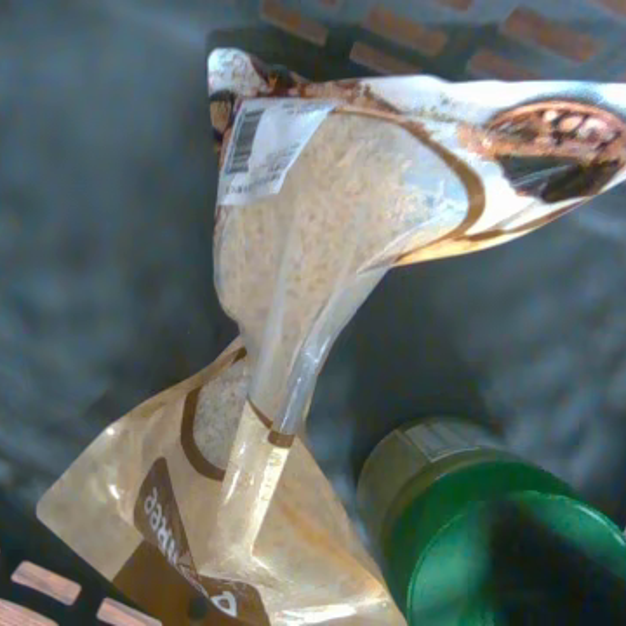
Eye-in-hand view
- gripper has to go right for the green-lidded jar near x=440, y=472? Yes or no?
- Yes
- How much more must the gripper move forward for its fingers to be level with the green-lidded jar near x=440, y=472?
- Close to 0.068 metres.
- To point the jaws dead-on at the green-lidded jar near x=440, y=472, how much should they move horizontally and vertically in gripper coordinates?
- Shift 0.062 metres to the right and 0.047 metres down.
